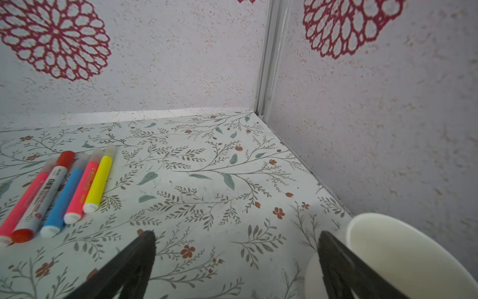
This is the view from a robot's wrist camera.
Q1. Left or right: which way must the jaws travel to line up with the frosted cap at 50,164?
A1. left

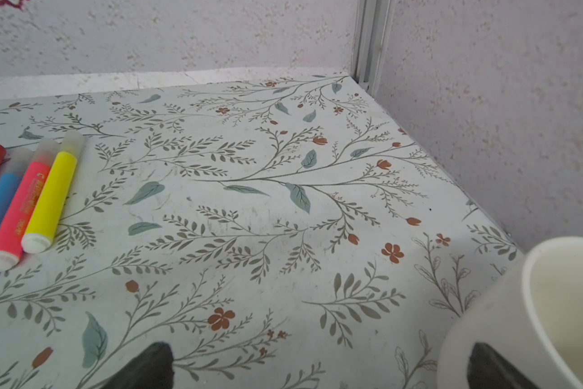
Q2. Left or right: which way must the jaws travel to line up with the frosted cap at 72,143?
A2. left

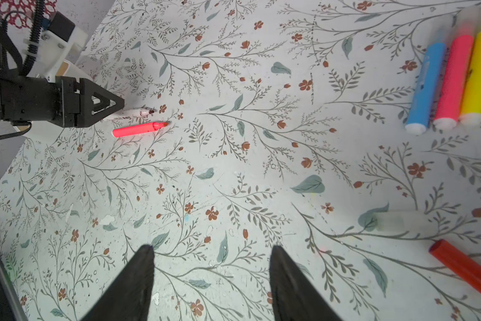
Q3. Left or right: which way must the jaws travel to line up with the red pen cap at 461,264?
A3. right

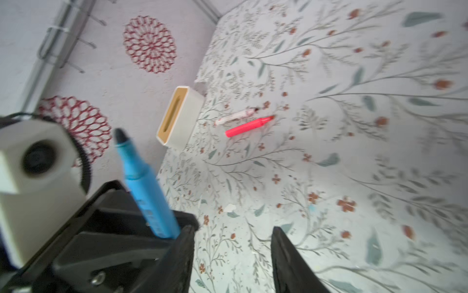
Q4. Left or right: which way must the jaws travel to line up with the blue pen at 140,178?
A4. left

